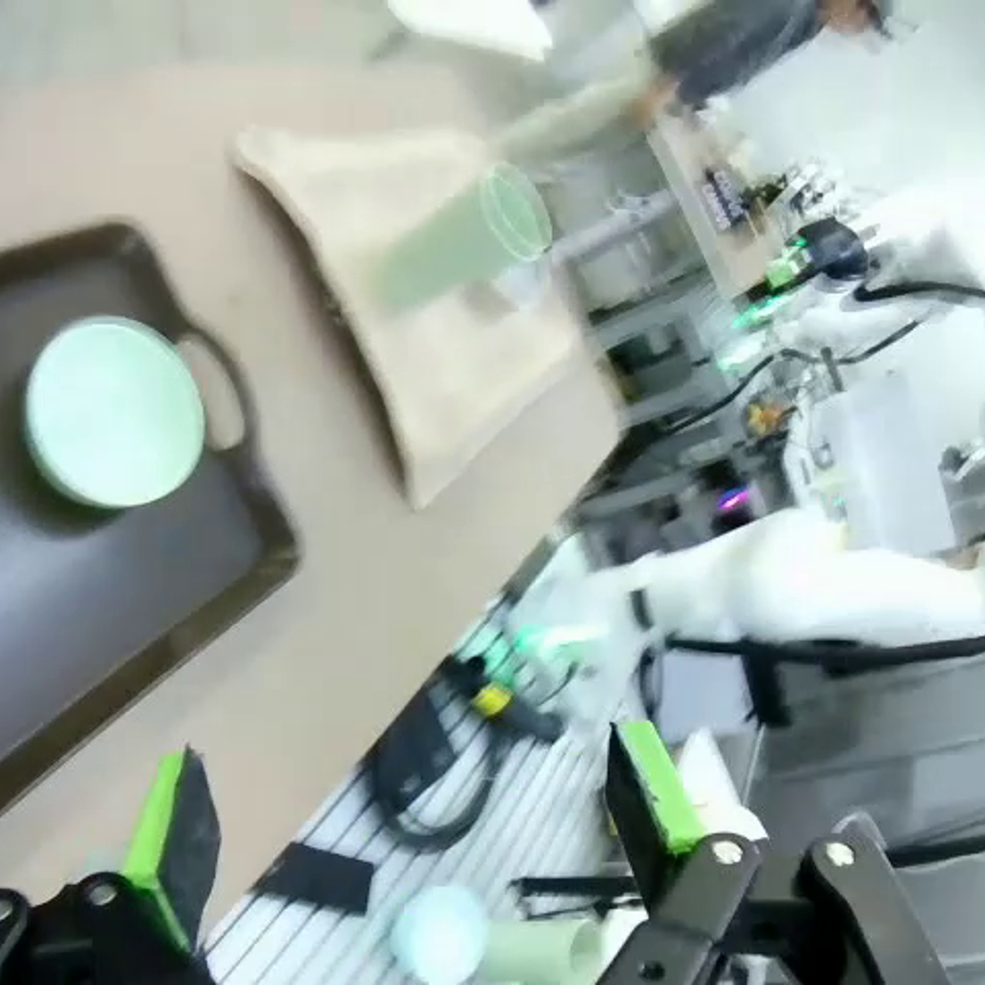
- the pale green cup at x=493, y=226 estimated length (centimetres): 17.5
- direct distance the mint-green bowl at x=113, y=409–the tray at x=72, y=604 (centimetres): 12.0
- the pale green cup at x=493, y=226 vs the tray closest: tray
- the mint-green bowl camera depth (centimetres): 40.0
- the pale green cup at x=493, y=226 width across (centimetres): 7.5
